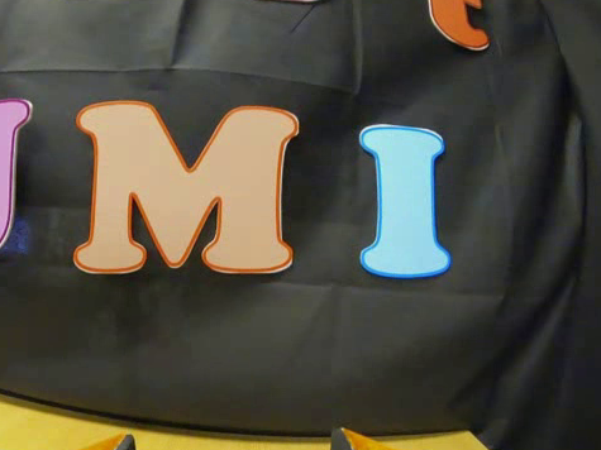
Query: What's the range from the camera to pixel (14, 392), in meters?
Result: 0.528 m
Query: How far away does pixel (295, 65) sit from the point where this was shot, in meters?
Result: 0.618 m
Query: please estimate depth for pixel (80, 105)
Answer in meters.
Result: 0.525 m
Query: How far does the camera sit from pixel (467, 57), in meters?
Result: 0.731 m
